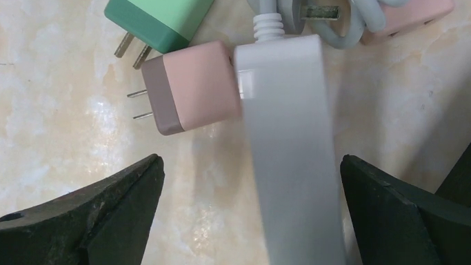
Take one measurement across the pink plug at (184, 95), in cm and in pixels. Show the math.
Actual size ≈ 4.0 cm
Endpoints: (172, 52), (194, 128)
Size in the image = sqrt((194 - 172)^2 + (128 - 52)^2) = 79 px
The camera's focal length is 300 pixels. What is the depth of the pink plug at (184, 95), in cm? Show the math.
Distance = focal length * actual size / size in the image = 300 * 4.0 / 79 = 15.2 cm
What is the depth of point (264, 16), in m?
0.122
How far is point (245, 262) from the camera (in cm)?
18.0
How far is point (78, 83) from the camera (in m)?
0.186
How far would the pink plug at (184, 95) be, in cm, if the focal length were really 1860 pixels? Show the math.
Distance = focal length * actual size / size in the image = 1860 * 4.0 / 79 = 94.2 cm
